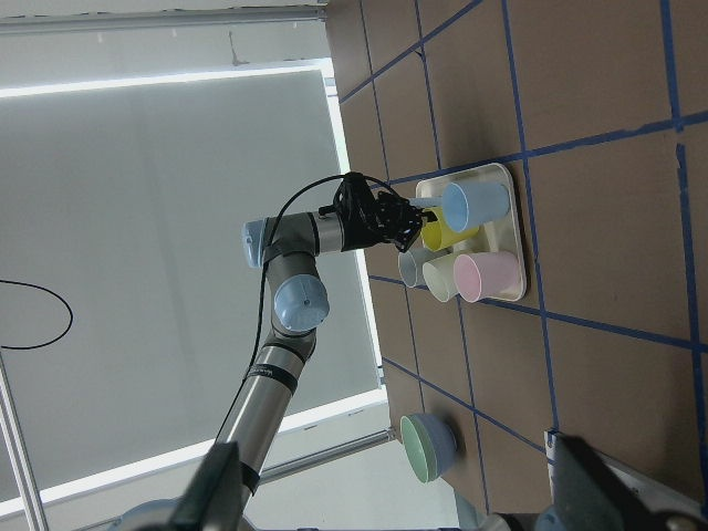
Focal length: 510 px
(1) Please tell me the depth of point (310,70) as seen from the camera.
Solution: 99.1 inches.
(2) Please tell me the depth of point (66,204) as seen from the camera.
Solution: 87.6 inches.
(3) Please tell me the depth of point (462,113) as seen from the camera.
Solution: 34.0 inches.
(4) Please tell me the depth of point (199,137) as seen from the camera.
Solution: 93.9 inches.
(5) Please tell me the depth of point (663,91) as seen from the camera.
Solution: 20.8 inches.
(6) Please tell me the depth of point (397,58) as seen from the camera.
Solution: 40.8 inches.
